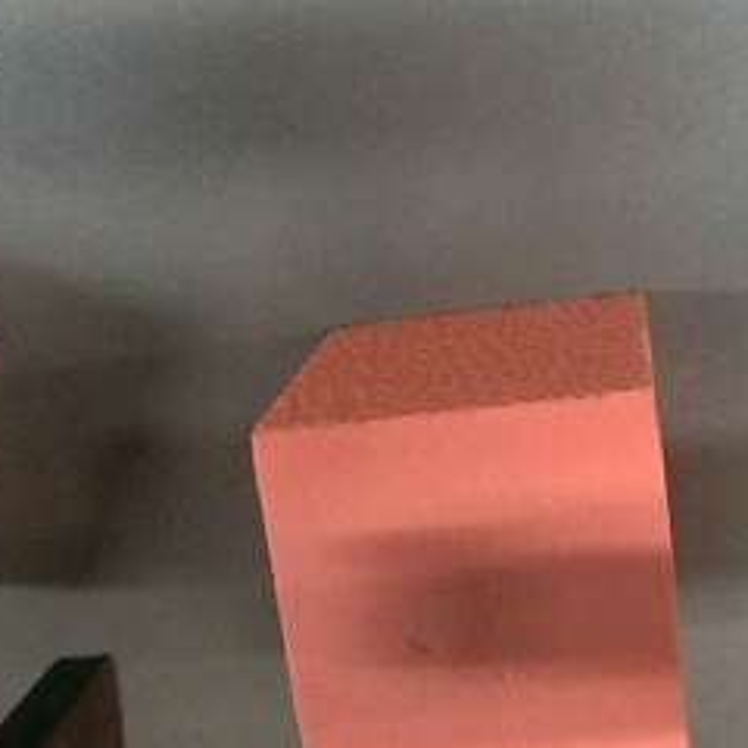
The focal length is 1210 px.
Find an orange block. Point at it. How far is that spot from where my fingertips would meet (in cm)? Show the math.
Where the fingertips would meet: at (479, 668), depth: about 16.4 cm
Orange block: at (459, 472), depth: about 17.5 cm
Forward = object depth - fingertip depth = 17.5 - 16.4 = 1.1 cm
Right of the fingertips: about -0.4 cm
Down from the fingertips: about -2.5 cm
Total distance = sqrt(forward^2 + right^2 + down^2) = sqrt(1.1^2 + (-0.4)^2 + (-2.5)^2) = 2.8 cm
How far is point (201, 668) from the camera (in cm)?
24.6
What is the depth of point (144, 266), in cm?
23.2
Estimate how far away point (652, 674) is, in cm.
17.8
